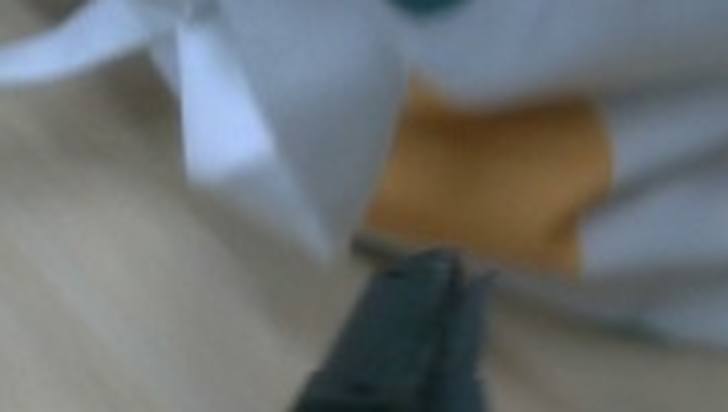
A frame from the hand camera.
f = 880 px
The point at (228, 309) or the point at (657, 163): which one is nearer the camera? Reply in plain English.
The point at (657, 163) is in front.
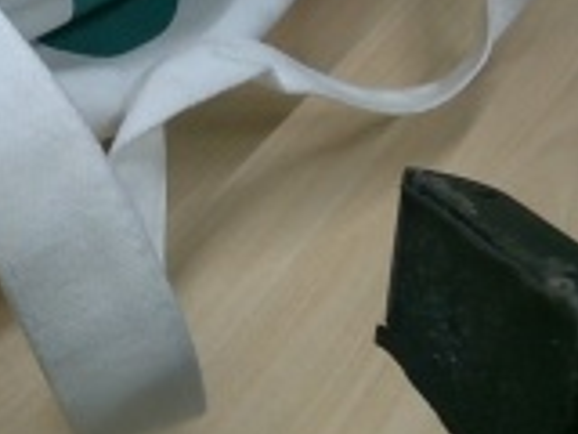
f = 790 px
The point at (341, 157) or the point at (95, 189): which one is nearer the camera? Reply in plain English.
The point at (95, 189) is in front.
